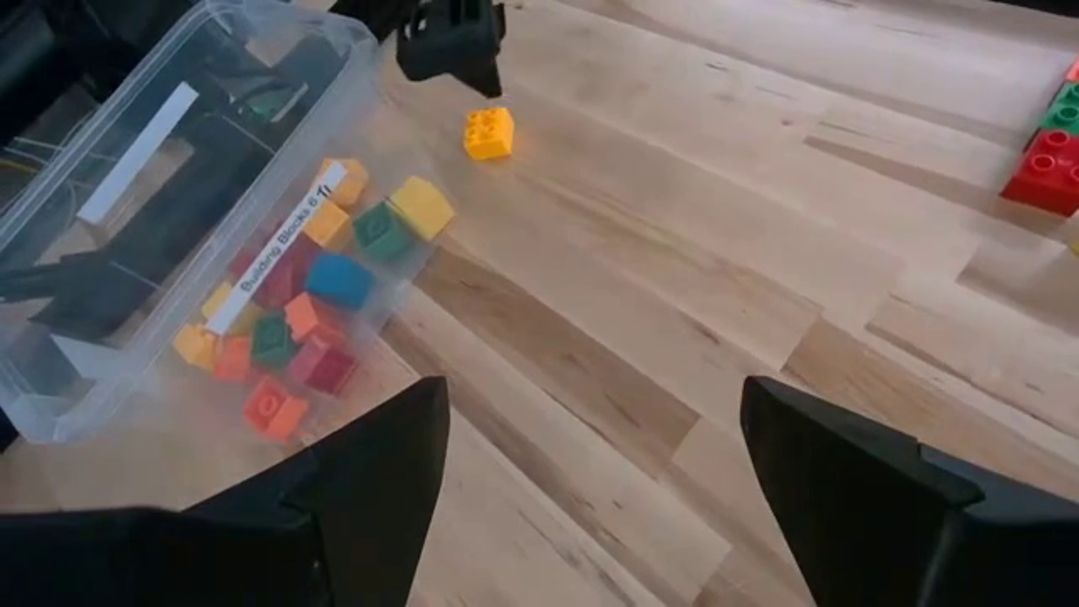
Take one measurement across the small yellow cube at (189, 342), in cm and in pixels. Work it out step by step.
Actual size ≈ 2.2 cm
Endpoints: (175, 337), (216, 352)
Apparent size = sqrt((216 - 175)^2 + (352 - 337)^2) = 44 px
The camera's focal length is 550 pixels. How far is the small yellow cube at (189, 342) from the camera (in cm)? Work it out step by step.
Distance from the camera = focal length * actual size / apparent size = 550 * 2.2 / 44 = 27.5 cm
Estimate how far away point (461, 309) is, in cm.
37.9
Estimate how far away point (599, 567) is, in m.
0.285
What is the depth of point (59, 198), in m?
0.361
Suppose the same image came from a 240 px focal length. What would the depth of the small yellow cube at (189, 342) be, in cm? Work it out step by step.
Distance from the camera = focal length * actual size / apparent size = 240 * 2.2 / 44 = 12.0 cm
